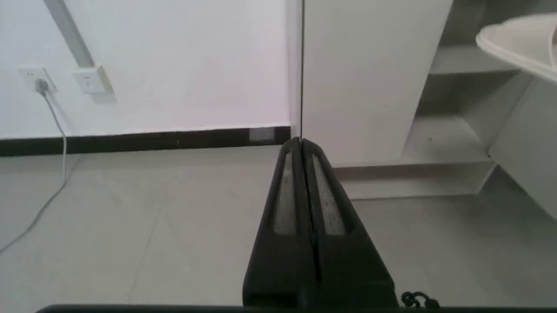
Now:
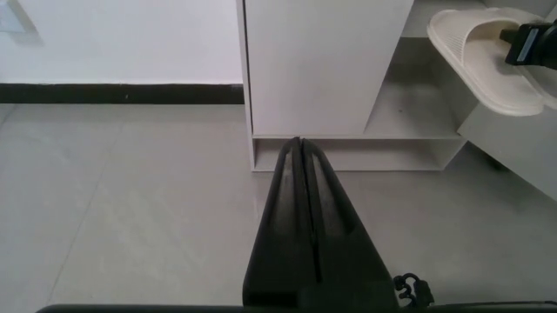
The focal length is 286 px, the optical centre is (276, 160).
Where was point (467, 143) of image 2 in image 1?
[497, 167]
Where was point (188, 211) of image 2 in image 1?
[243, 240]
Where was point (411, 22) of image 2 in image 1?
[437, 59]
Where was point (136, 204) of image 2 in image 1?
[195, 236]
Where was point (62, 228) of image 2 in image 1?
[129, 259]
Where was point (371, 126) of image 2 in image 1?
[406, 152]
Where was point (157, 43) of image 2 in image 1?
[210, 95]
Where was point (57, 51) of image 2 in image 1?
[126, 106]
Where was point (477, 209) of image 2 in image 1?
[519, 228]
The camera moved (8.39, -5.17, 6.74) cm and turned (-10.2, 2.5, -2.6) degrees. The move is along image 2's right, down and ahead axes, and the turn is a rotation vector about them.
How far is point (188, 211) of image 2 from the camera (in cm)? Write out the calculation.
In image 1: (243, 240)
Lens distortion: small
Without the rotation = (243, 240) rotated by (10.2, -2.5, 2.6) degrees = (229, 186)
Disparity in x = 229 - 188 = 41 px
Pixels from centre = 229 - 276 = -47 px
Depth = (focal length * move right - pixels from centre * move ahead) / disparity = (286 * 8.39 - (-47) * 6.74) / 41 = (2399.54 - (-316.78)) / 41 = 2716.32 / 41 = 66.3 cm
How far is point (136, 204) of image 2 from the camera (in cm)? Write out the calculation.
In image 1: (195, 236)
Lens distortion: small
Without the rotation = (195, 236) rotated by (10.2, -2.5, 2.6) degrees = (182, 180)
Disparity in x = 182 - 136 = 46 px
Pixels from centre = 182 - 276 = -94 px
Depth = (focal length * move right - pixels from centre * move ahead) / disparity = (286 * 8.39 - (-94) * 6.74) / 46 = (2399.54 - (-633.56)) / 46 = 3033.1 / 46 = 65.9 cm
